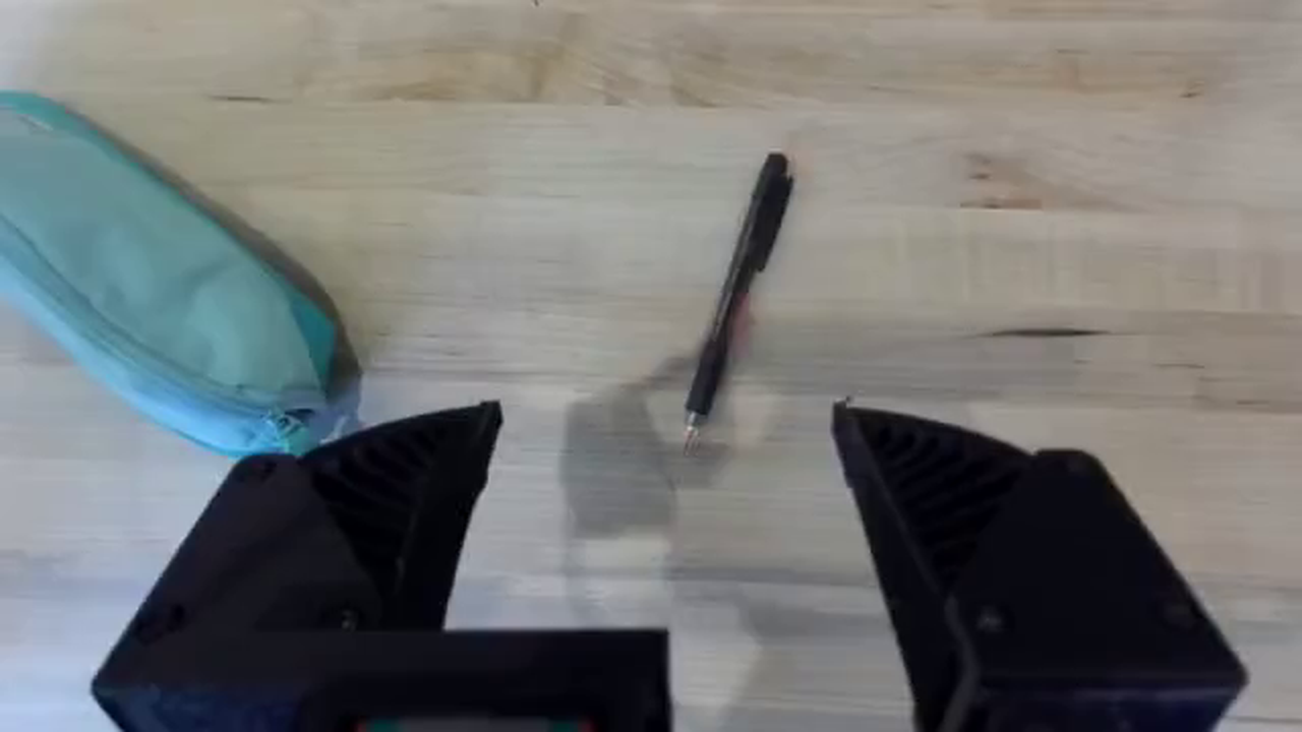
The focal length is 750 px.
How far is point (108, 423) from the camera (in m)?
0.365
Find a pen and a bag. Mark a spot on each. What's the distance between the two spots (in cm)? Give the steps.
Pen: pixel (737, 295), depth ≈ 35.0 cm
Bag: pixel (163, 306), depth ≈ 29.4 cm
Gap in the image plane ≈ 23.3 cm
Depth gap = 35.0 - 29.4 = 5.6 cm
Total distance = √(gap in the image plane² + depth gap²) = √(23.3² + 5.6²) = 24.0 cm
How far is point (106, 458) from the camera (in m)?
0.364
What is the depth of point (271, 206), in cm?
36.7
